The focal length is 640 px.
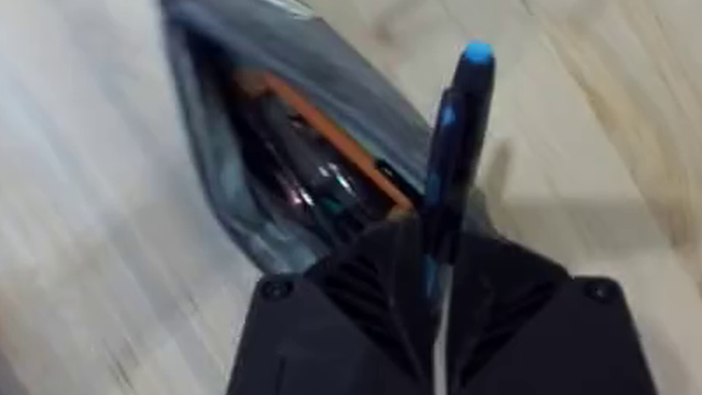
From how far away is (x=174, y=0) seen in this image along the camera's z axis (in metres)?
0.314

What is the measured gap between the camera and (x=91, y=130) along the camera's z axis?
419mm

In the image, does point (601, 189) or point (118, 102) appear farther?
point (118, 102)

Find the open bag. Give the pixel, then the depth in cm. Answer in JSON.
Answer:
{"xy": [279, 135], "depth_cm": 37.1}

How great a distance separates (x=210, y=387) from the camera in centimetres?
41.6

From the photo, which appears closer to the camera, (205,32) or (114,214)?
(205,32)

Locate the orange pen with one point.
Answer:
(328, 128)

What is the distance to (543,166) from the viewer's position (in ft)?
1.252

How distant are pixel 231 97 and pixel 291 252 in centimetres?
9.5

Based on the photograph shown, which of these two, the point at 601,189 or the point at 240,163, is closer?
the point at 240,163

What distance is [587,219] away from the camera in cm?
38.0

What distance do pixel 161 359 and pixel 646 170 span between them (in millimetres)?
323

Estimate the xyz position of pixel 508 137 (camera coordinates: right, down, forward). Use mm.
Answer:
(96, -37, 384)

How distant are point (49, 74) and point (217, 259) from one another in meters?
0.153

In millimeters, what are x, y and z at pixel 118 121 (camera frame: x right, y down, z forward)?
(-142, -47, 416)

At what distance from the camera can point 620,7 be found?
1.215 feet

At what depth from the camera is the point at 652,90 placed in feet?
1.215

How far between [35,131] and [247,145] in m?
0.145

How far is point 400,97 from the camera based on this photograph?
1.171 feet
